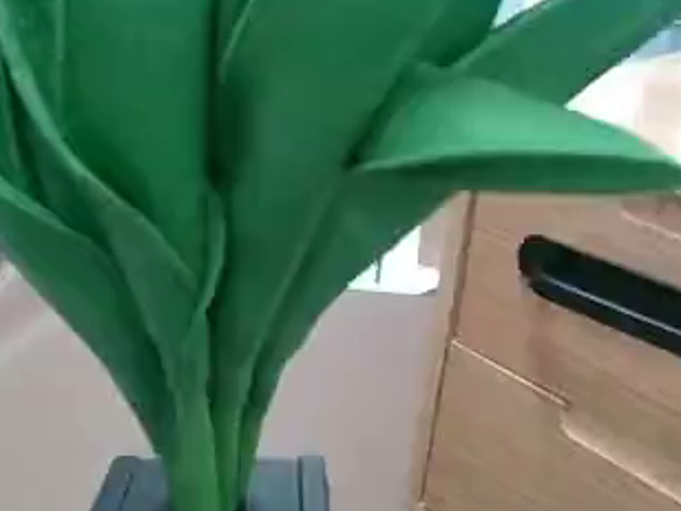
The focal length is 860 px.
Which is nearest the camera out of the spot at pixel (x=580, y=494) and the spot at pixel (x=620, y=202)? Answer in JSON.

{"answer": "spot at pixel (x=620, y=202)"}

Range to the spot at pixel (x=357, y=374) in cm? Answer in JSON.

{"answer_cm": 83.0}

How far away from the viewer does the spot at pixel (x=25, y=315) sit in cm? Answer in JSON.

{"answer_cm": 85.0}

